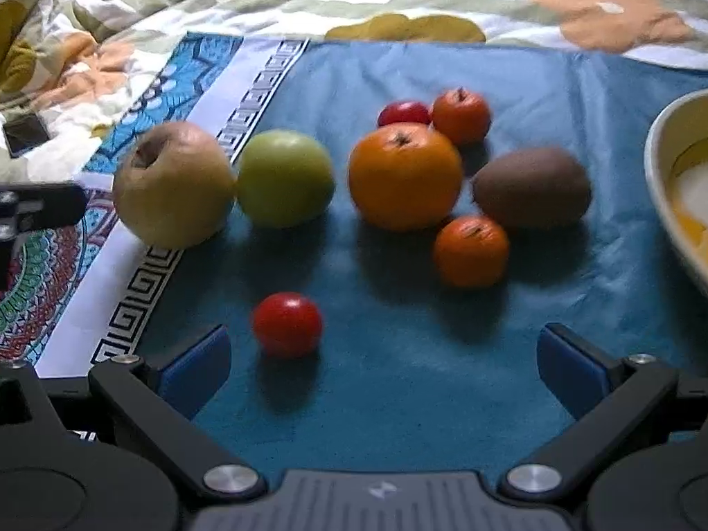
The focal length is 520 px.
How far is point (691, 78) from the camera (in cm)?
36.1
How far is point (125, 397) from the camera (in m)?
0.07
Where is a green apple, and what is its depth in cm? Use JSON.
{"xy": [287, 179], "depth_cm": 26.9}
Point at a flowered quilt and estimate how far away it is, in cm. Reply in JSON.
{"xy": [82, 16], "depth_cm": 93.7}
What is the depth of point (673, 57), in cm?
70.2
